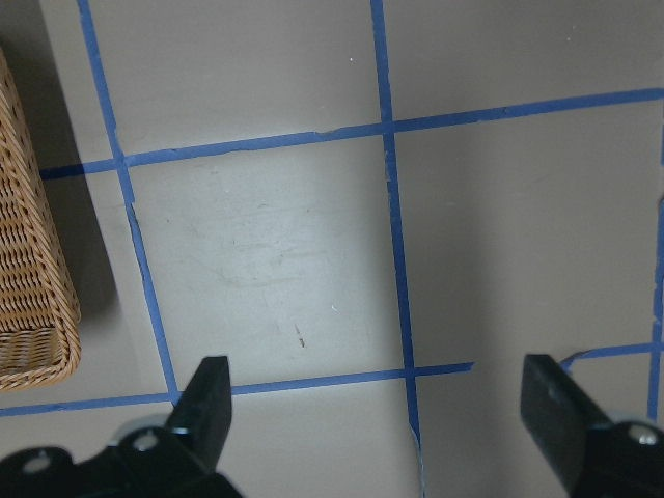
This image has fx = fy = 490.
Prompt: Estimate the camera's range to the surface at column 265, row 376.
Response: The depth of the surface at column 265, row 376 is 48.9 centimetres.

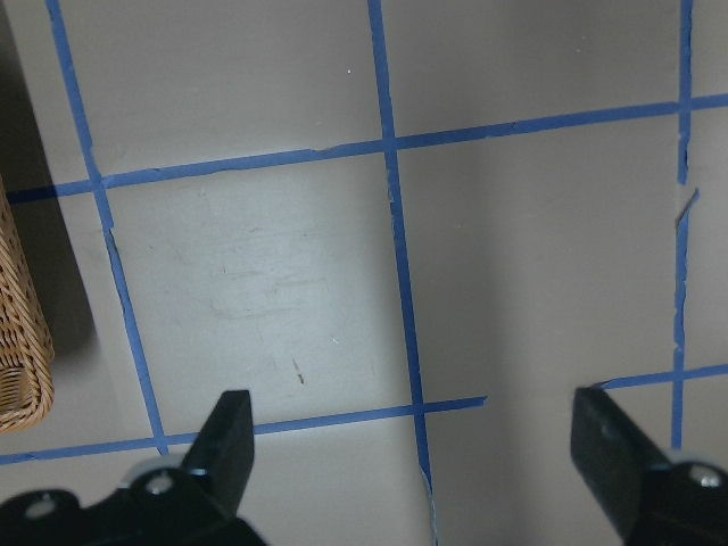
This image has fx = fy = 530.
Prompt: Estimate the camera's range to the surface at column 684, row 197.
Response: The depth of the surface at column 684, row 197 is 44.6 centimetres.

